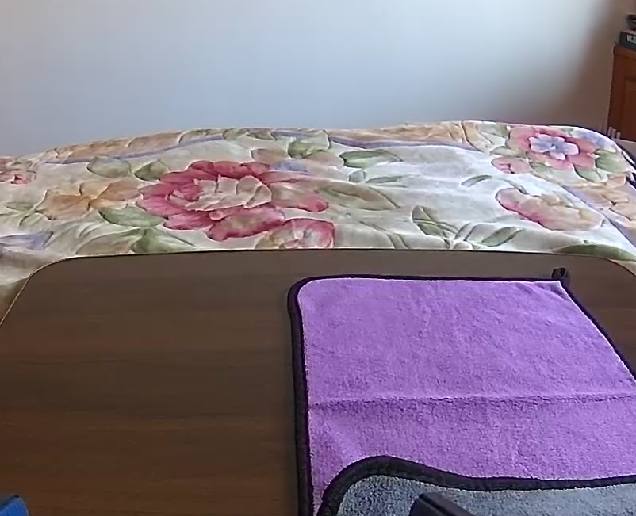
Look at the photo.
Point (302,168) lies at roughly 94.1 centimetres from the camera.
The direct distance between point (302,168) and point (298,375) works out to 56.2 centimetres.
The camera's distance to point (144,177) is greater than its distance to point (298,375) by 46.8 centimetres.
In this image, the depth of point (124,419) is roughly 37.8 centimetres.
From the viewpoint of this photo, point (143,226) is 72.7 centimetres away.
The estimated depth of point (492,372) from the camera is 43.9 centimetres.
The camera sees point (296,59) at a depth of 173.7 centimetres.
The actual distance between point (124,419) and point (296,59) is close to 154.0 centimetres.
